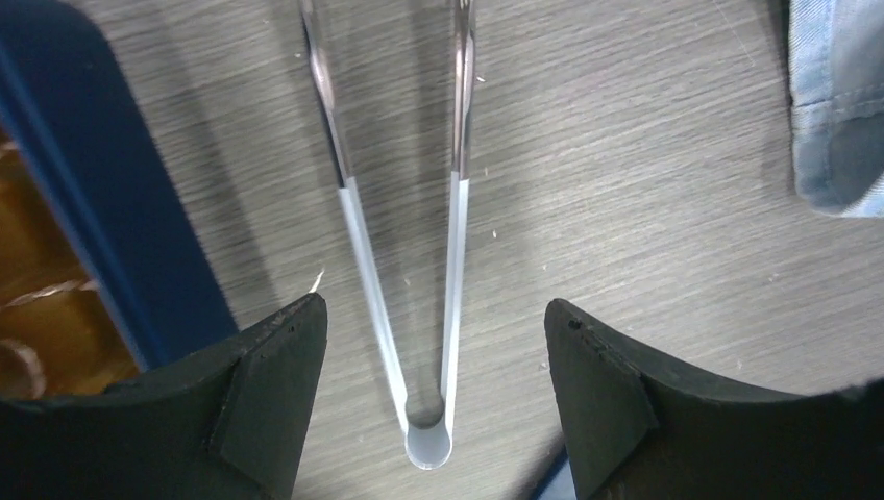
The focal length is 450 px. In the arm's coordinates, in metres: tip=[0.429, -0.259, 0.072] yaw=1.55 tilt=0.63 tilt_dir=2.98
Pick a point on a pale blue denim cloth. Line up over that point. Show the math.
Pale blue denim cloth: pixel (836, 26)
Where the gripper would land: (425, 267)
Error right in the picture ≈ 0.149 m
Error up in the picture ≈ 0.093 m
Picture right, in the arm's axes = (cos(yaw), sin(yaw)) = (cos(1.55), sin(1.55)) = (0.021, 1.000)
Picture up, in the arm's axes = (-sin(yaw), cos(yaw)) = (-1.000, 0.021)
Move = error right × picture right + error up × picture up = 0.149 × (0.021, 1.000) + 0.093 × (-1.000, 0.021) = (-0.090, 0.151) m
Goal = tip + move = (0.429, -0.259) + (-0.090, 0.151) = (0.339, -0.108) m
Length of the move = √((-0.090)² + 0.151²) = 0.176 m
Lined up before the move (within 0.02 m)? 0.176 ≥ 0.02, so no
